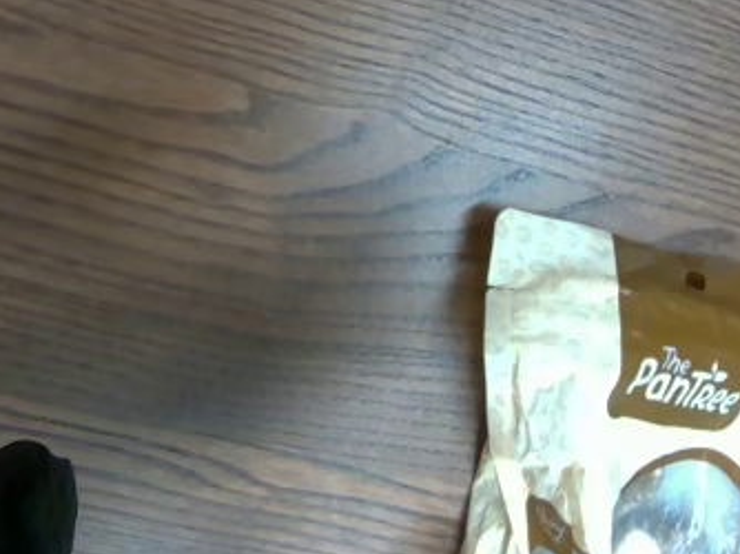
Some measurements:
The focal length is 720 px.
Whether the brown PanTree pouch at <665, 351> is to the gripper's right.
Yes

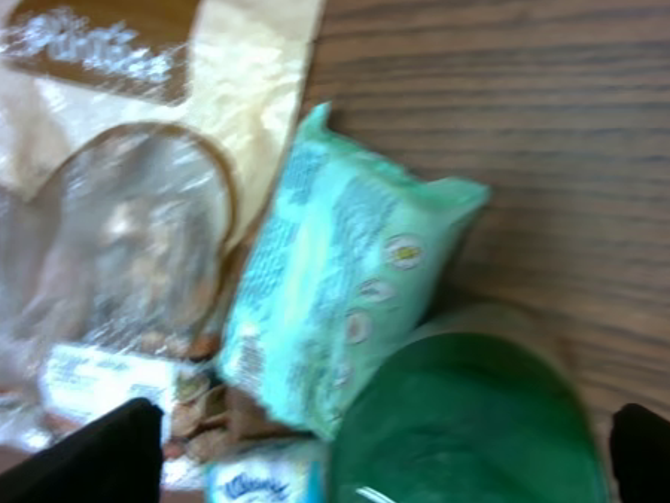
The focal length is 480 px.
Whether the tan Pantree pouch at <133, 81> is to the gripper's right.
No

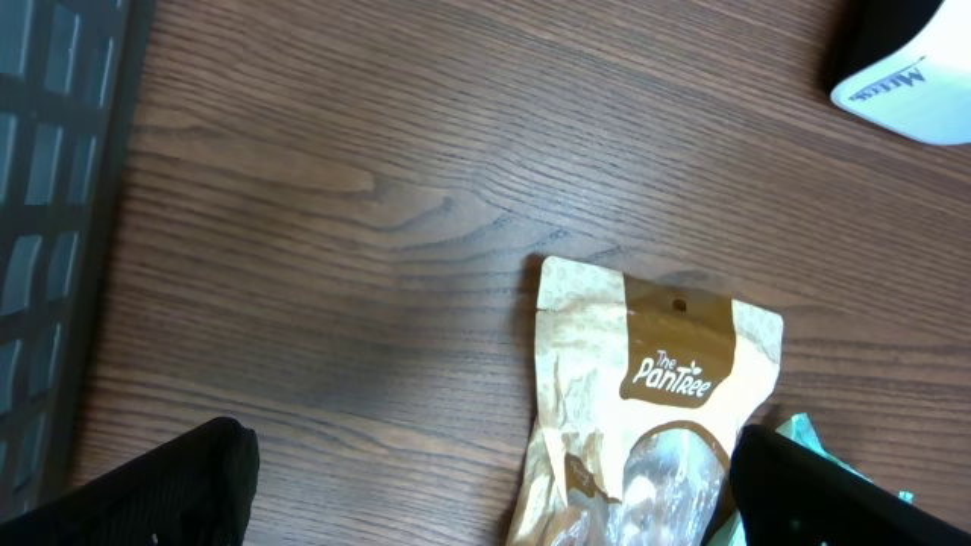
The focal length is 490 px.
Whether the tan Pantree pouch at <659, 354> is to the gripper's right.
Yes

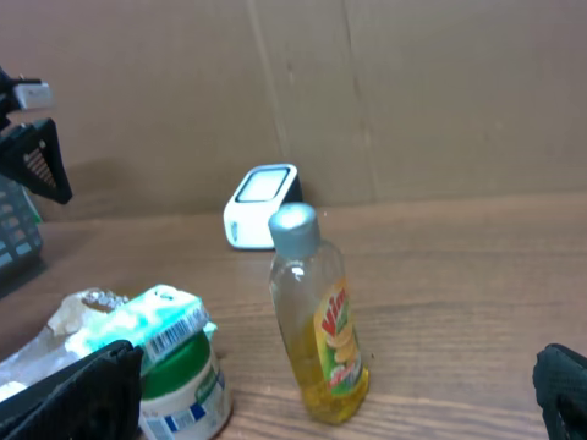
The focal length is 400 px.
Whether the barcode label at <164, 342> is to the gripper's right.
No

